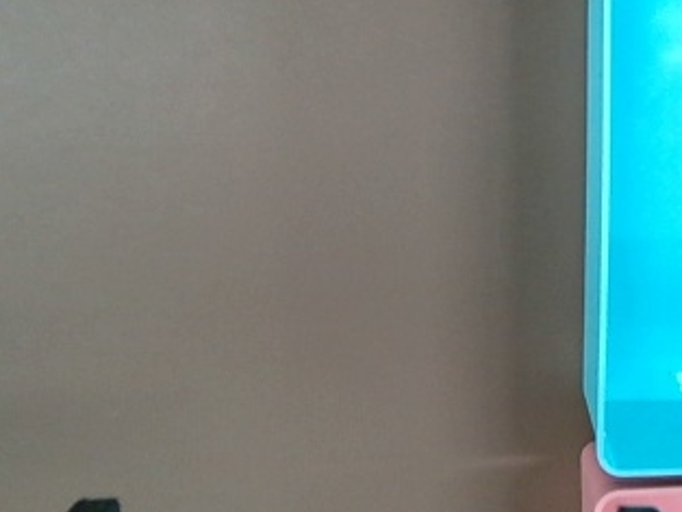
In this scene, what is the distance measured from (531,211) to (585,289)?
0.209 ft

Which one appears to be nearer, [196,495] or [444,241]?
[444,241]

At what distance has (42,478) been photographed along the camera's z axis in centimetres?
62.1

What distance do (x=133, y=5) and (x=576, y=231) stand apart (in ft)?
1.08

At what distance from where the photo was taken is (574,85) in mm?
537

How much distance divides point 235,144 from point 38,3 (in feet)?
0.52

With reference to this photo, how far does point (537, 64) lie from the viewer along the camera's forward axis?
0.54 meters

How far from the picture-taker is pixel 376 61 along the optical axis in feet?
1.80

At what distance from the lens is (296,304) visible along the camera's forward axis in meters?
0.58

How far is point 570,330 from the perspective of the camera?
1.846ft

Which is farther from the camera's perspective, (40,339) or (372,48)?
(40,339)

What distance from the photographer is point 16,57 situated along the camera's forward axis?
57.6cm

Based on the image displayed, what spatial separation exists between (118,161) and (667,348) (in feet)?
1.29

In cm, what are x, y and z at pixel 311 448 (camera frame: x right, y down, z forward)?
(-1.9, 13.3, 59.6)

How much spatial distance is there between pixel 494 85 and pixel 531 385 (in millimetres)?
205

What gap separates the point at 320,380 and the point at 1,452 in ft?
0.76

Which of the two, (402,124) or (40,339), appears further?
(40,339)

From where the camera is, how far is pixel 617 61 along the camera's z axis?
20.83 inches

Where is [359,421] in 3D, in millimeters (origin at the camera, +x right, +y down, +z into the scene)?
(14, 114, 589)

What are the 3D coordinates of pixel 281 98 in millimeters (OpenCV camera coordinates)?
(-39, -105, 560)

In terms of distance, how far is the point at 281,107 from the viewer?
56.1cm
